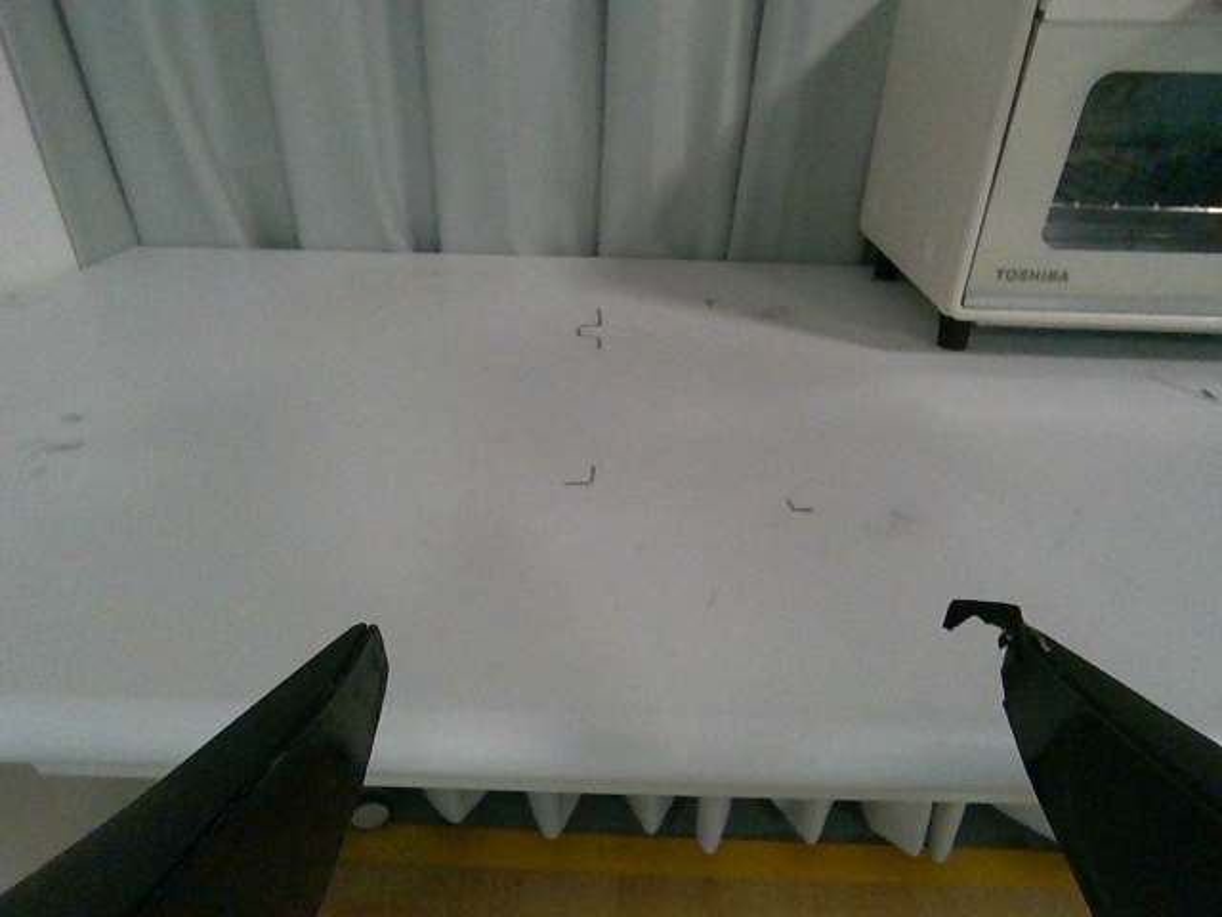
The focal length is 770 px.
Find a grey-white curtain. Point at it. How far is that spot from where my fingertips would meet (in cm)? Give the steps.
Where the fingertips would meet: pixel (677, 630), depth: about 10.2 cm
Grey-white curtain: pixel (478, 115), depth: about 60.2 cm
Ahead = object depth - fingertip depth = 60.2 - 10.2 = 50.0 cm
Right of the fingertips: about -11.4 cm
Down from the fingertips: about -30.2 cm
Total distance = sqrt(ahead^2 + right^2 + down^2) = sqrt(50.0^2 + (-11.4)^2 + (-30.2)^2) = 59.5 cm
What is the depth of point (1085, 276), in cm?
46.4
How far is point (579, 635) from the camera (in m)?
0.286
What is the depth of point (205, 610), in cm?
29.4
